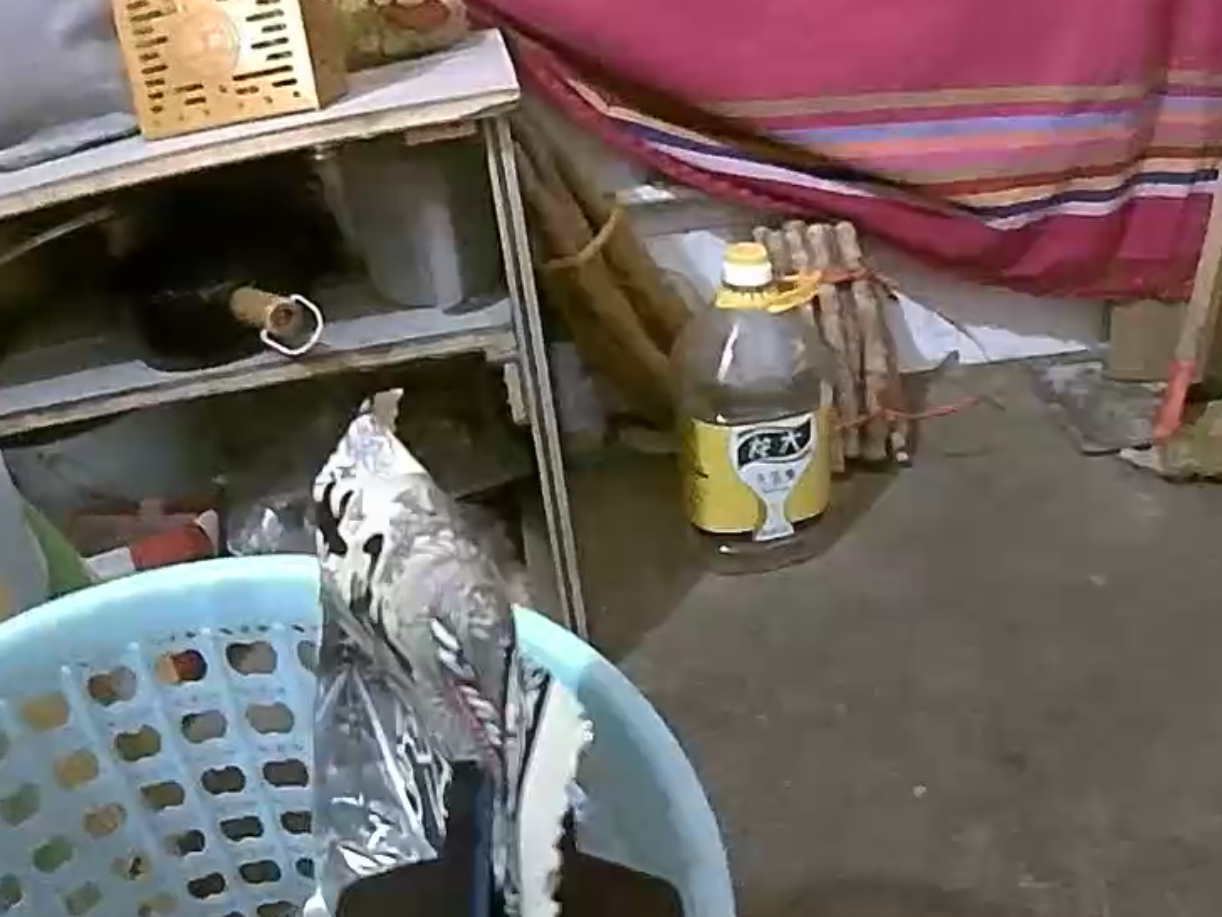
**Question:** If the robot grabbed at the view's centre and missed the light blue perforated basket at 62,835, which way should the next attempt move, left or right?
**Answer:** left

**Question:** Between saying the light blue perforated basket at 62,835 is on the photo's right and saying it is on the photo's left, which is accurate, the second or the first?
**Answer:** the second

